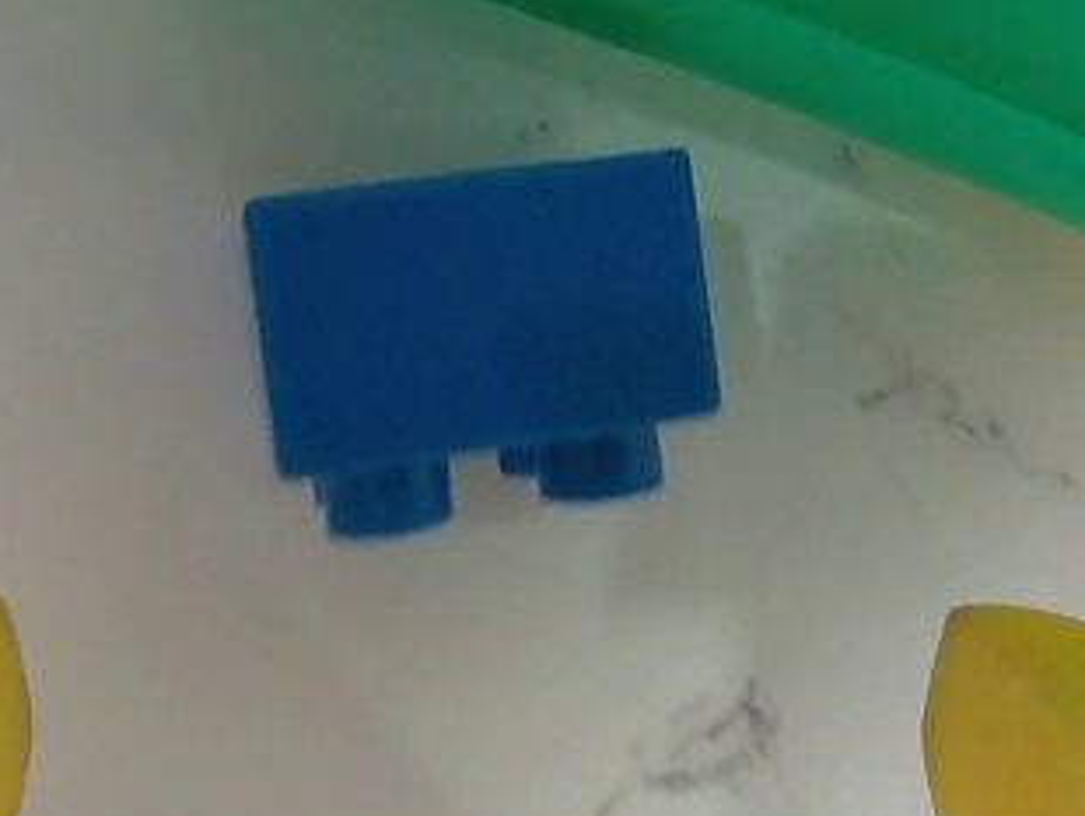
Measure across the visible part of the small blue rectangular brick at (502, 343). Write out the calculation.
True size ≈ 3.2 cm
Endpoints: (265, 375), (713, 315)
Size in pixels = √((713 - 265)² + (375 - 315)²) = 452 px
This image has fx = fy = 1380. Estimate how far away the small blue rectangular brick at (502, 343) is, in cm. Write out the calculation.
Distance from the camera = focal length · true size / size in pixels = 1380 · 3.2 / 452 = 9.8 cm
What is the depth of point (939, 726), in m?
0.094
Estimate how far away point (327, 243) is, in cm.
9.4
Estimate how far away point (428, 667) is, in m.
0.123
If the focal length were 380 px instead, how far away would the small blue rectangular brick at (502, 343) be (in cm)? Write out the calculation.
Distance from the camera = focal length · true size / size in pixels = 380 · 3.2 / 452 = 2.7 cm
